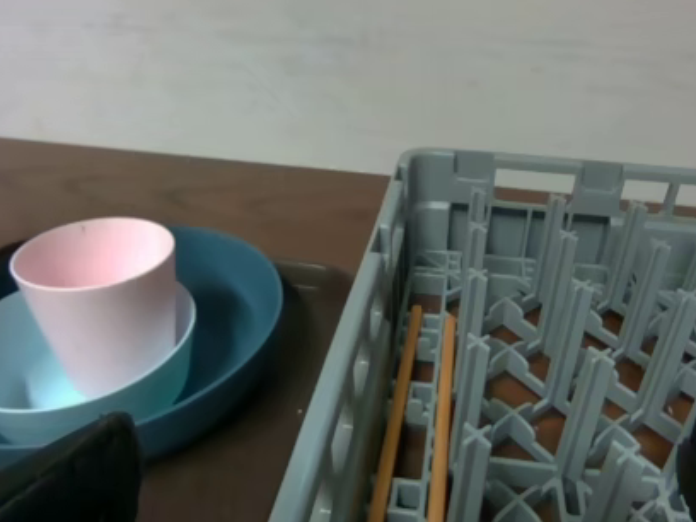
Viewed in portrait after an anticlockwise quarter-turn, does the pink cup at [94, 268] lie toward the top or bottom?
bottom
The pink cup at [94, 268] lands on which side, left or right, if the image is flipped top-to-bottom?
left
